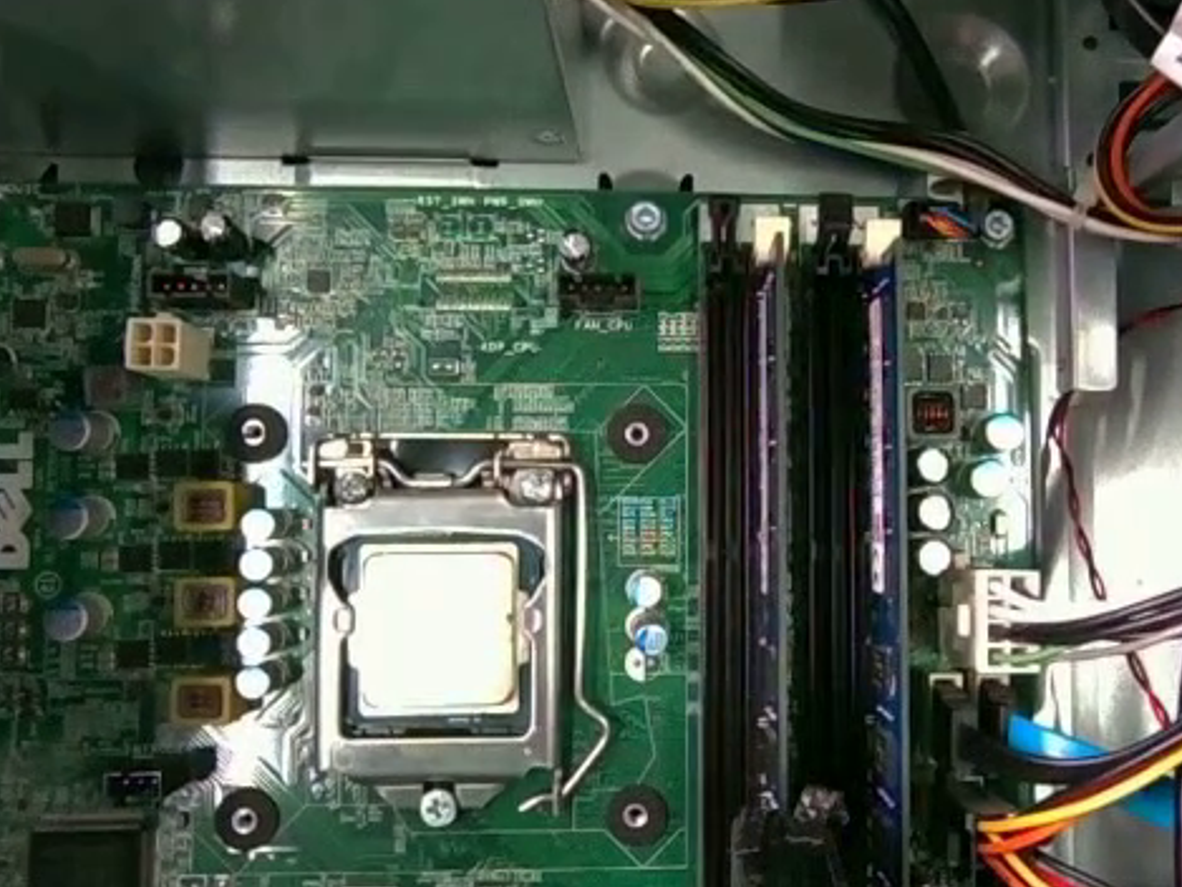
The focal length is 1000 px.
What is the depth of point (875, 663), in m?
0.183
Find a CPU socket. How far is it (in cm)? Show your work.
Location: (454, 535)
Edge pixels: (449, 437), (449, 787)
Apparent size = 787 − 437 = 350 px
Actual size ≈ 6.7 cm
Depth = focal length × actual size ÷ apparent size = 1000 × 6.7 ÷ 350 = 19.1 cm
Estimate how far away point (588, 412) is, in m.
0.200
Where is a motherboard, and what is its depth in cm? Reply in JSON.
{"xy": [399, 585], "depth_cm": 19.0}
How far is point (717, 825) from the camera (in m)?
0.192
